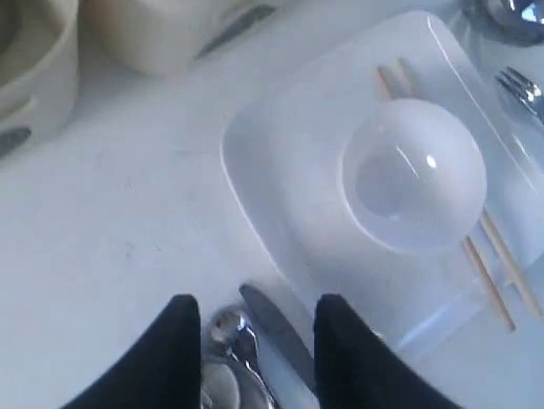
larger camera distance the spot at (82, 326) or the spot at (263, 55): spot at (263, 55)
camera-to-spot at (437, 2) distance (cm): 47.3
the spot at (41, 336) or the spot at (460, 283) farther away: spot at (460, 283)
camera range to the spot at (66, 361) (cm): 34.7
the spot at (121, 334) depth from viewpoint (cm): 35.8
